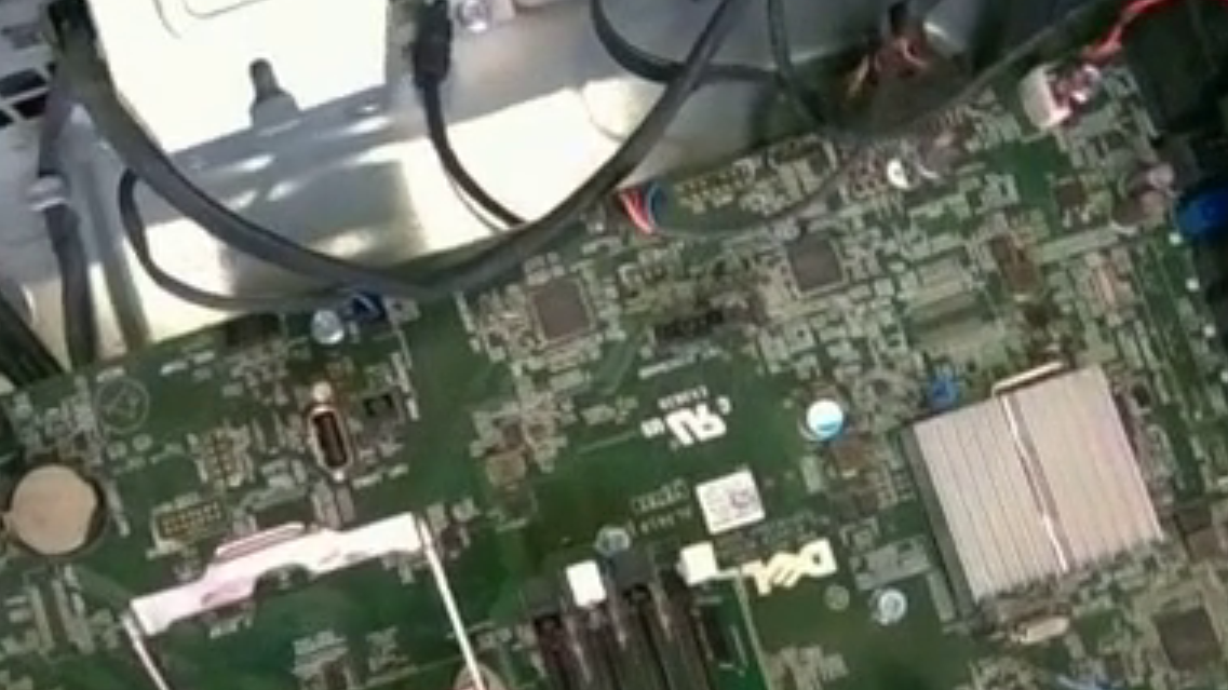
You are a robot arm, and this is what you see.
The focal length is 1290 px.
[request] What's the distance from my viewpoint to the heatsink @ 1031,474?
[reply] About 10.9 inches.
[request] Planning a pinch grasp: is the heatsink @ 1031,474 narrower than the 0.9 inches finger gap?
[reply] Nope.
